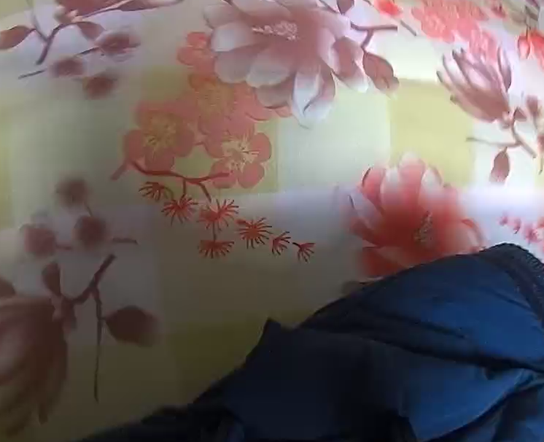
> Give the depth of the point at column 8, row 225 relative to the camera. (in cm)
16 cm
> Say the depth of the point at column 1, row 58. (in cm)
17 cm
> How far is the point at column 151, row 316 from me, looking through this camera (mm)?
159 mm
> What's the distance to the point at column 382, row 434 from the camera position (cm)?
10 cm
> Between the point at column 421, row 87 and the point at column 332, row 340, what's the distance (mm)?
155 mm
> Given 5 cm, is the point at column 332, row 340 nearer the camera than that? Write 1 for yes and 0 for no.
0
